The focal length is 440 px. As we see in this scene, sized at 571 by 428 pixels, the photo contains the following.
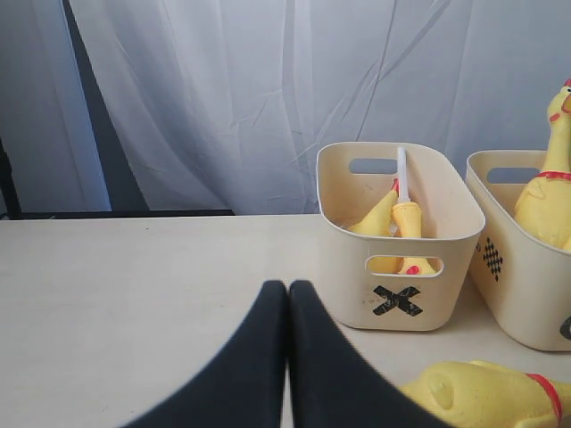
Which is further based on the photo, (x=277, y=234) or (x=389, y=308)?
(x=277, y=234)

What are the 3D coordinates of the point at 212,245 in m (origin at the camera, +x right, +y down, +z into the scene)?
(-0.108, 0.076, 0.663)

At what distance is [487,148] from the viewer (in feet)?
2.731

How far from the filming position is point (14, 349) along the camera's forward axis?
494mm

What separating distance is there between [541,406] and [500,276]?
15.6 centimetres

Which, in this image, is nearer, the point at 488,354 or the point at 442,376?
the point at 442,376

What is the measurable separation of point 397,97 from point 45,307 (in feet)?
2.059

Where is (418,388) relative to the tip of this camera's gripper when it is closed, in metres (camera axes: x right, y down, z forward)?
(0.116, 0.138, 0.270)

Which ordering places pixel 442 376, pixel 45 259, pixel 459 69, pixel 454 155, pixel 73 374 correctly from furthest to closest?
pixel 454 155, pixel 459 69, pixel 45 259, pixel 73 374, pixel 442 376

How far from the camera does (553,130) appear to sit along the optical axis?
24.50 inches

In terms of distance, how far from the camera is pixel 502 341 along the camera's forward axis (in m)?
0.510

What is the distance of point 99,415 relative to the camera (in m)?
0.428

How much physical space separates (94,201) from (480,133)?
35.22 inches

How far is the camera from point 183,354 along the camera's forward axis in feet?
1.607

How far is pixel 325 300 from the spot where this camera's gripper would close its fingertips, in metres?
0.435

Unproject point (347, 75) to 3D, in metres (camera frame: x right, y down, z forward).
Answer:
(0.109, -0.207, 0.759)

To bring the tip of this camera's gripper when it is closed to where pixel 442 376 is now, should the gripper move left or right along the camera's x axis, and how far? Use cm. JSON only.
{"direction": "right", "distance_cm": 13.4}

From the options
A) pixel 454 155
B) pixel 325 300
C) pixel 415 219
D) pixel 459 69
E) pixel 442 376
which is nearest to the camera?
pixel 442 376

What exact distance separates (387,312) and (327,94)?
42.2 centimetres

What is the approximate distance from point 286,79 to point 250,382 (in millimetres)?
740

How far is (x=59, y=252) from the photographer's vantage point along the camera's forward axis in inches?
25.43

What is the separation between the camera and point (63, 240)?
0.672 metres

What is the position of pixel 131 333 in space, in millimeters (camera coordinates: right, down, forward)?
(-178, 162, 516)

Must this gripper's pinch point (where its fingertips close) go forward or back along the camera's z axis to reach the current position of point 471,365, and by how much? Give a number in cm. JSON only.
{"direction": "forward", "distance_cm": 28.4}

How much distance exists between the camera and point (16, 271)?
24.02 inches

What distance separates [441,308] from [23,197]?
1.034 meters

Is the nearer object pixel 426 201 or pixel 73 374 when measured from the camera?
pixel 73 374
